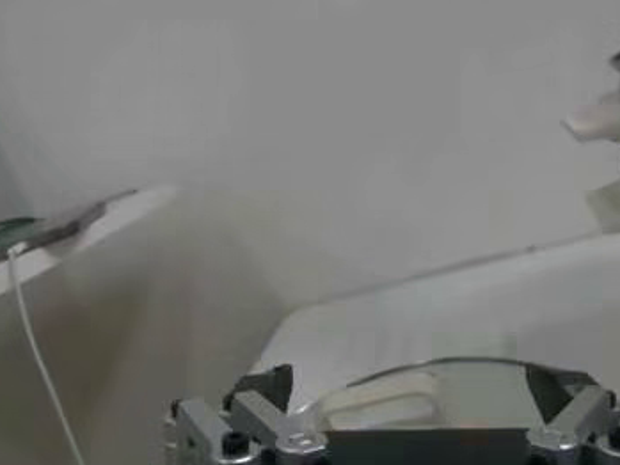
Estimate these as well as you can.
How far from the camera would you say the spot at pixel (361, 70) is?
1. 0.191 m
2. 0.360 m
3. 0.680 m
3. 0.680 m
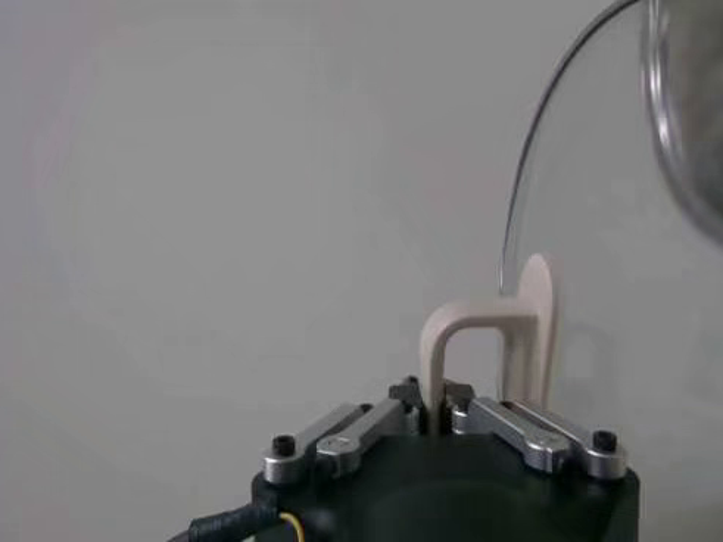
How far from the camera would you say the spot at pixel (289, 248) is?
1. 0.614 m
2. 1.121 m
1. 0.614 m
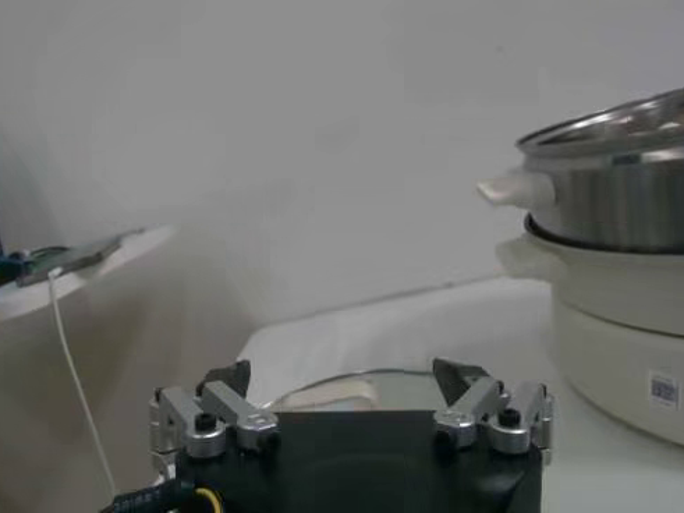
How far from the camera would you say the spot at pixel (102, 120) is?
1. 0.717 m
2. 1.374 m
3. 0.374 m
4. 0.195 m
1. 0.717 m
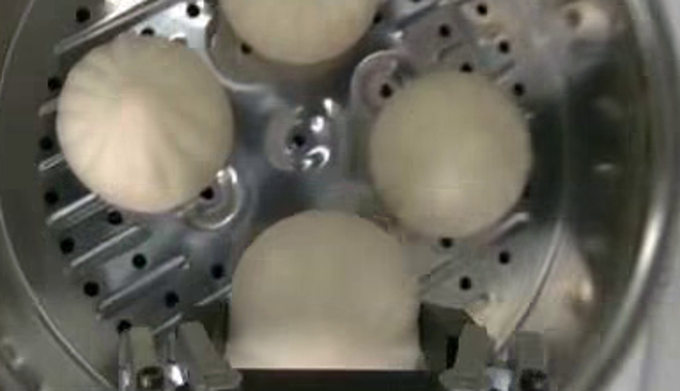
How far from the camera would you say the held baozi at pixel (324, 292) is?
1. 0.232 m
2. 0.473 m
1. 0.232 m
